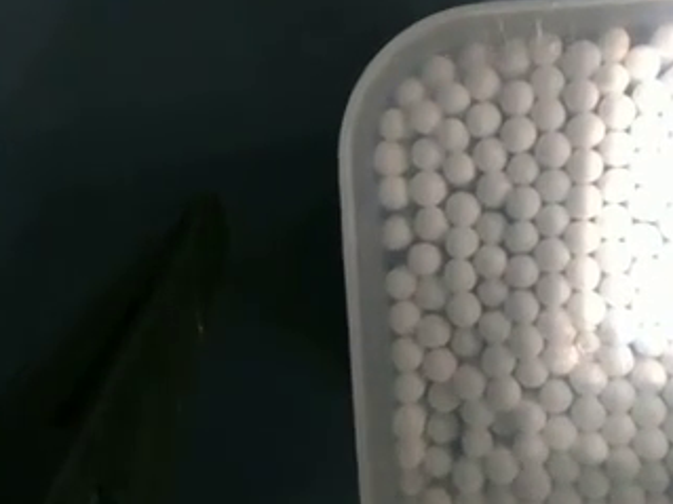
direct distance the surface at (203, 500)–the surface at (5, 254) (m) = 0.083
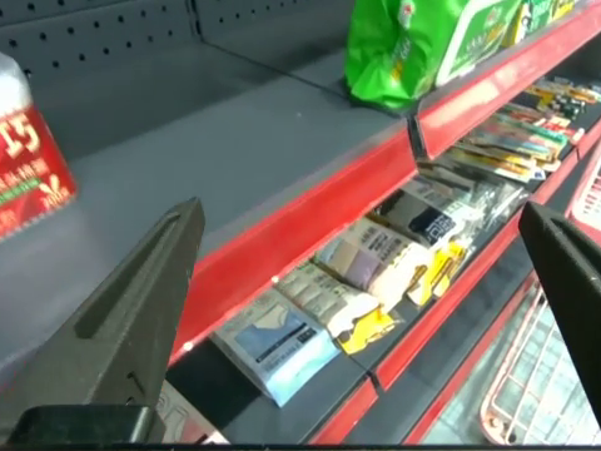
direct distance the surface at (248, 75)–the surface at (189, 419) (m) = 0.413
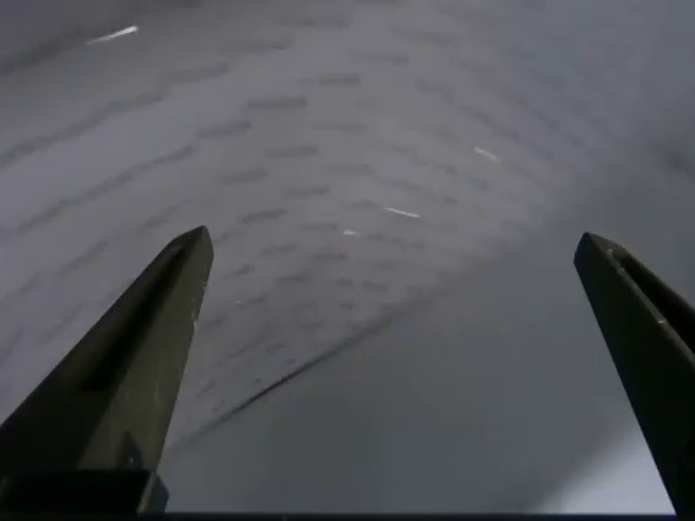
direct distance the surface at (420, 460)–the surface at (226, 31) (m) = 0.240
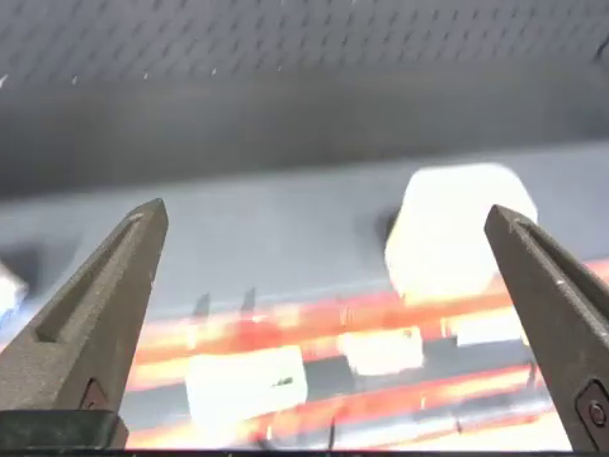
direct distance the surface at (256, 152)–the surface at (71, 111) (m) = 0.205
